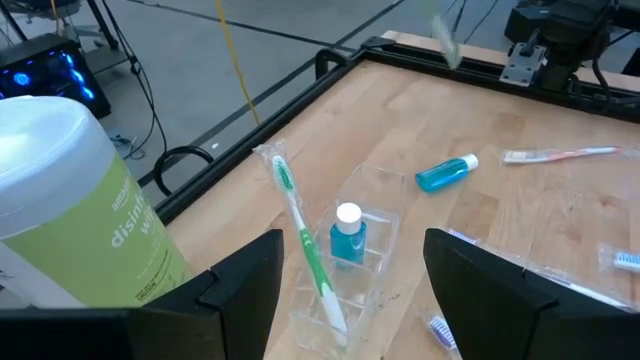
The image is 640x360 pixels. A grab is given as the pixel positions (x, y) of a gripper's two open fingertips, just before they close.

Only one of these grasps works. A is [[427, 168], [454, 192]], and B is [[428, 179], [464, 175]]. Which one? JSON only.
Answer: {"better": "A", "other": "too_narrow"}

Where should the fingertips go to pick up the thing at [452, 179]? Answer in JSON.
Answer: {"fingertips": [[433, 161], [462, 194]]}

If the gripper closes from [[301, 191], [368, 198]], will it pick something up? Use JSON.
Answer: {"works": false, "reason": "misses"}

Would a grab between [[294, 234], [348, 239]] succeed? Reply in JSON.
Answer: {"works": false, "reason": "finger_hits_object"}

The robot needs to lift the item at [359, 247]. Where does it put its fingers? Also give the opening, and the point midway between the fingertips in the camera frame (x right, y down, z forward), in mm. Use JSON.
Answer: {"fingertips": [[310, 229], [386, 234]], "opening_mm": 77, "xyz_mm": [26, 50, 331]}

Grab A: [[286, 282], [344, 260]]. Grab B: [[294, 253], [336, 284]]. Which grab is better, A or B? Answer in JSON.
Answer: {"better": "A", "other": "slips"}

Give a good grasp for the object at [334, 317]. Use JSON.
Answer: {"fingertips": [[298, 275], [330, 260]]}

